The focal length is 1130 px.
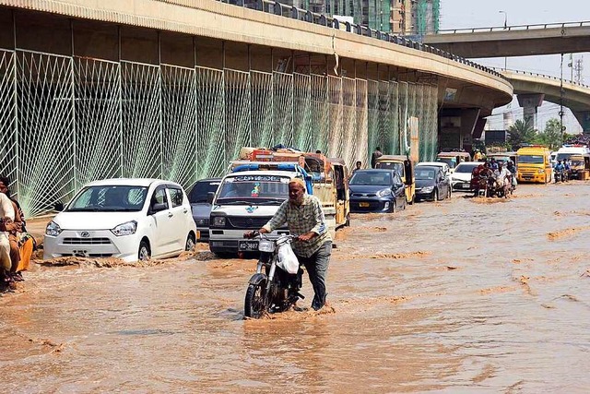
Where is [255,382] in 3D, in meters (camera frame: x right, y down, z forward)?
(-0.32, 1.53, 9.33)

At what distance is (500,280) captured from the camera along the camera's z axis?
16.8m

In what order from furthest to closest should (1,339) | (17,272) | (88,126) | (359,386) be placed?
(88,126) > (17,272) > (1,339) > (359,386)

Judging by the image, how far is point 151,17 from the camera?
29.4m

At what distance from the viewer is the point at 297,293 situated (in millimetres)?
12719

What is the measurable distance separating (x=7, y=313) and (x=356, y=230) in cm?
1471

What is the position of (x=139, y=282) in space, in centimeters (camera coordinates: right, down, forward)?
(-224, 124, 1634)

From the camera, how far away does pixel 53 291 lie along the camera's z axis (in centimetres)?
1555

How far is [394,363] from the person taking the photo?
10.1 meters

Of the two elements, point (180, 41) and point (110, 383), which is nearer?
point (110, 383)

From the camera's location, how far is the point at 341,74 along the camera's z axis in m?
46.6

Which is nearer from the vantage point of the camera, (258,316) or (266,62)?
(258,316)

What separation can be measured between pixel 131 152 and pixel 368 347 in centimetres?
1986

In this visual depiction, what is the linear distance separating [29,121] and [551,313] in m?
15.7

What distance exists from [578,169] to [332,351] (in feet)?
193

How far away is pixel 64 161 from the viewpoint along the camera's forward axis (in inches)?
1057

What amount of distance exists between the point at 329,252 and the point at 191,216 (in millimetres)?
8079

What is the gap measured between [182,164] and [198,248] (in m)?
11.8

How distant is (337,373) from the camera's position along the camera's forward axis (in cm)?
964

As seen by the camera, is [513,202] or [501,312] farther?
[513,202]

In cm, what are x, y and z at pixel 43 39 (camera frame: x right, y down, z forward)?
(-608, -381, 2736)

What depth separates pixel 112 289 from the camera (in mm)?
15680

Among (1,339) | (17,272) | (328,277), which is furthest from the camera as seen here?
(328,277)
